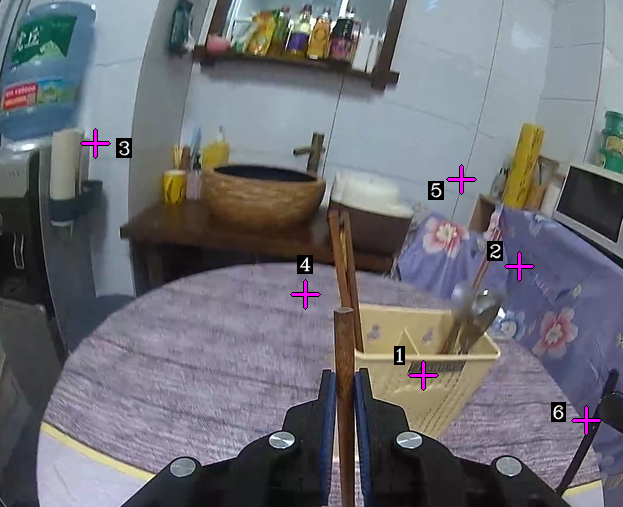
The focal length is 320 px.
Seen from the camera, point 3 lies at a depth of 30.3 inches.
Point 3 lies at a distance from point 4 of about 31.3 inches.
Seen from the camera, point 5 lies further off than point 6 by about 31.1 inches.
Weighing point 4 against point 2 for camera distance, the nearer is point 4.
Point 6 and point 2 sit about 23.2 inches from each other.
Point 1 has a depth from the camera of 9.2 inches.
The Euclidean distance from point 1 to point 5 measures 49.0 inches.
